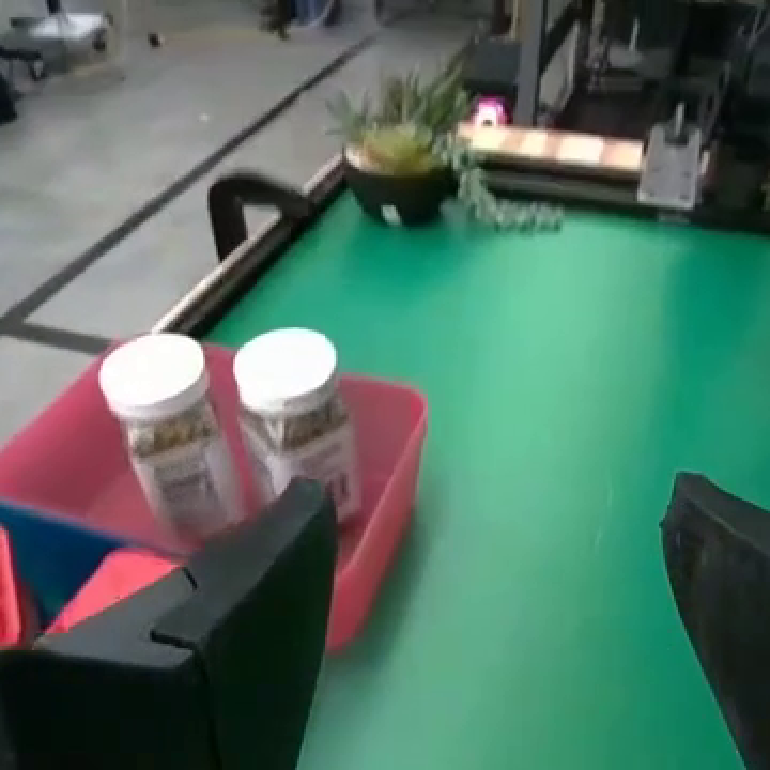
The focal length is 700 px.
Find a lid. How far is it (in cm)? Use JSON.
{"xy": [155, 381], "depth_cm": 31.5}
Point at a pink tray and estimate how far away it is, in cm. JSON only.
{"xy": [58, 471], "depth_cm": 35.9}
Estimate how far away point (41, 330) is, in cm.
202.2
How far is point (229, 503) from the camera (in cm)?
35.9
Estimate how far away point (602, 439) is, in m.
0.437
